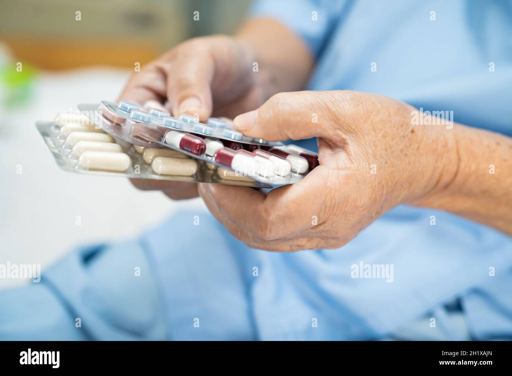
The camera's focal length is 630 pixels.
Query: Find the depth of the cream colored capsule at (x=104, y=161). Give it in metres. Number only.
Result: 0.236
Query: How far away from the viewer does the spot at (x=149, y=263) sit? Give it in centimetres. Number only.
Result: 33.6
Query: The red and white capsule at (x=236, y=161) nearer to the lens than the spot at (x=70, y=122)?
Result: yes
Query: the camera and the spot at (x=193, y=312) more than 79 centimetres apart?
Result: no
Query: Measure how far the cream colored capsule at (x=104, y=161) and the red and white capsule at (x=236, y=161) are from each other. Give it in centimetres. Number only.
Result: 4.9
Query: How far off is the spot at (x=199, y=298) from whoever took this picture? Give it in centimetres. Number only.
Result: 32.4
